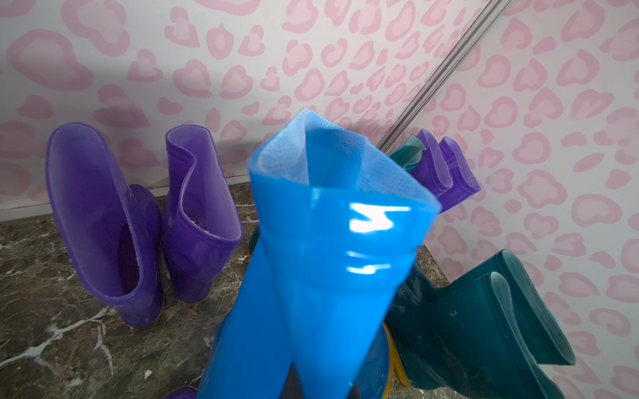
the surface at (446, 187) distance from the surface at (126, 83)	22.1 inches
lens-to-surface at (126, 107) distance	14.6 inches
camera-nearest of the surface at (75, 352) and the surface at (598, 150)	the surface at (75, 352)
